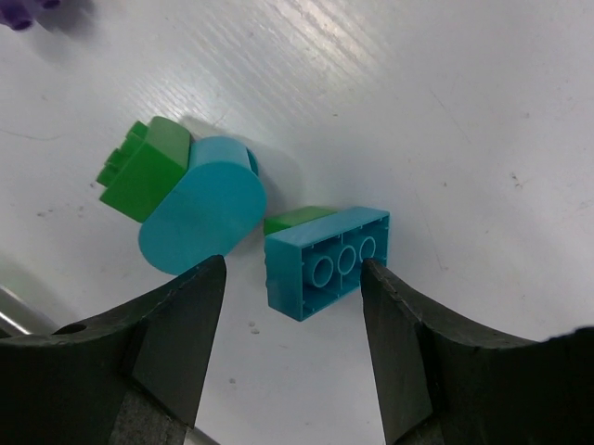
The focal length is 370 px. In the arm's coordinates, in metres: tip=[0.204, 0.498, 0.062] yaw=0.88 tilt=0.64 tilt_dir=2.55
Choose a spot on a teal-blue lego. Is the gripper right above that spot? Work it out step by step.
Teal-blue lego: pixel (325, 260)
Going straight down, the gripper lands at: (291, 265)
Gap right in the image: about 0.014 m
Gap up in the image: about 0.002 m
Image right, in the arm's axes = (cos(yaw), sin(yaw)) = (cos(0.88), sin(0.88)) = (0.637, 0.771)
Image up, in the arm's axes = (-sin(yaw), cos(yaw)) = (-0.771, 0.637)
Move = gap right * image right + gap up * image up = 0.014 * (0.637, 0.771) + 0.002 * (-0.771, 0.637) = (0.007, 0.012) m
Target = tip + move = (0.204, 0.498) + (0.007, 0.012) = (0.211, 0.510) m
Length of the move = sqrt(0.007^2 + 0.012^2) = 0.014 m
Lined up (within 0.02 m)? 0.014 < 0.02, so yes
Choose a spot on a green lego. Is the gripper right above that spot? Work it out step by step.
Green lego: pixel (297, 219)
Going straight down, the gripper lands at: (291, 265)
Gap right in the image: about 0.000 m
Gap up in the image: about 0.014 m
Image right, in the arm's axes = (cos(yaw), sin(yaw)) = (cos(0.88), sin(0.88)) = (0.637, 0.771)
Image up, in the arm's axes = (-sin(yaw), cos(yaw)) = (-0.771, 0.637)
Move = gap right * image right + gap up * image up = 0.000 * (0.637, 0.771) + 0.014 * (-0.771, 0.637) = (-0.011, 0.009) m
Target = tip + move = (0.204, 0.498) + (-0.011, 0.009) = (0.193, 0.507) m
Length of the move = sqrt((-0.011)^2 + 0.009^2) = 0.014 m
Lined up (within 0.02 m)? 0.014 < 0.02, so yes
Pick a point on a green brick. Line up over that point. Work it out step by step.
Green brick: pixel (139, 171)
Going straight down, the gripper lands at: (291, 265)
Gap right in the image: about -0.058 m
Gap up in the image: about 0.039 m
Image right, in the arm's axes = (cos(yaw), sin(yaw)) = (cos(0.88), sin(0.88)) = (0.637, 0.771)
Image up, in the arm's axes = (-sin(yaw), cos(yaw)) = (-0.771, 0.637)
Move = gap right * image right + gap up * image up = -0.058 * (0.637, 0.771) + 0.039 * (-0.771, 0.637) = (-0.067, -0.020) m
Target = tip + move = (0.204, 0.498) + (-0.067, -0.020) = (0.137, 0.478) m
Length of the move = sqrt((-0.067)^2 + (-0.020)^2) = 0.070 m
Lined up to begin with (within 0.02 m)? 0.070 >= 0.02, so no
